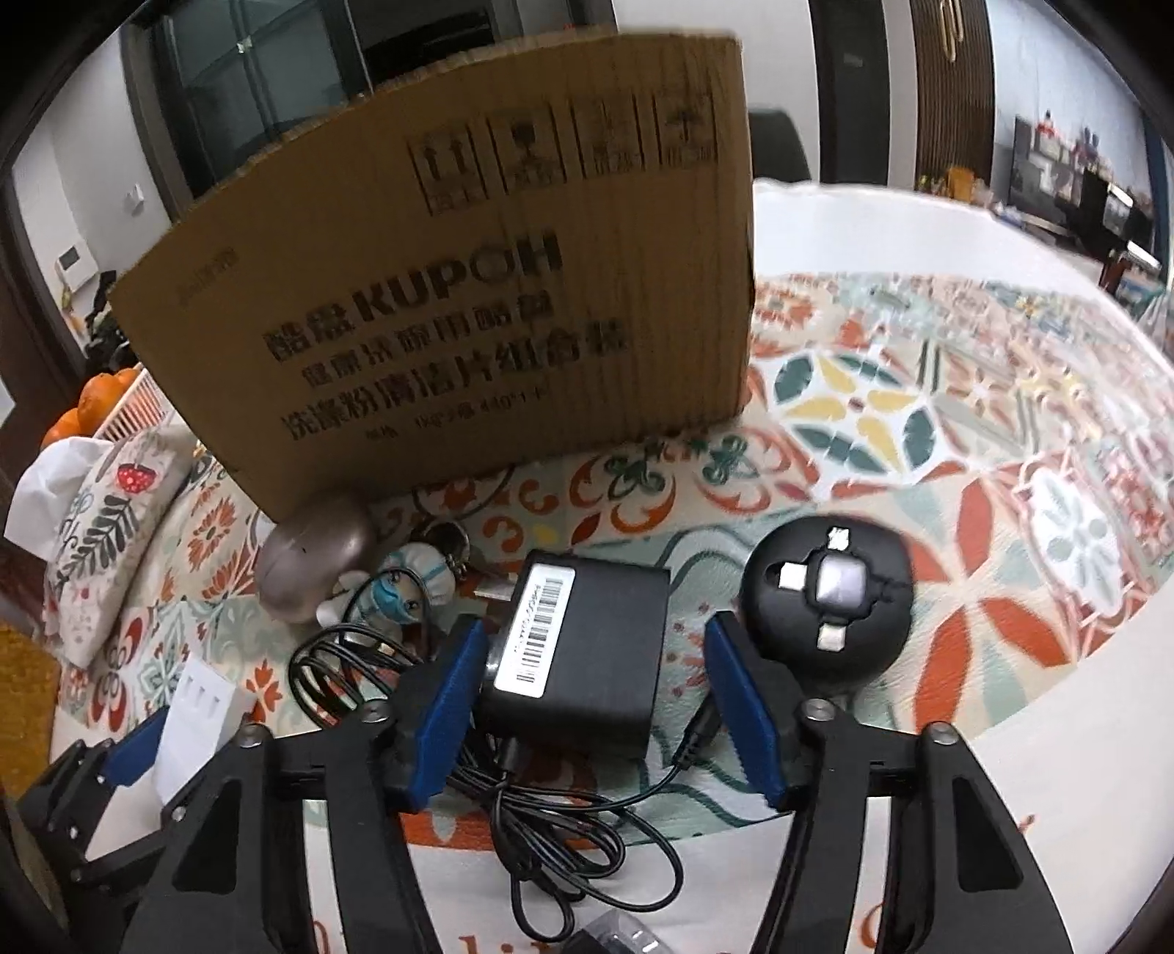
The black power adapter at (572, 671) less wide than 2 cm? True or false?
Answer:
False.
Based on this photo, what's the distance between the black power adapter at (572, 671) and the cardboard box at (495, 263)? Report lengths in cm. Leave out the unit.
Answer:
11.2
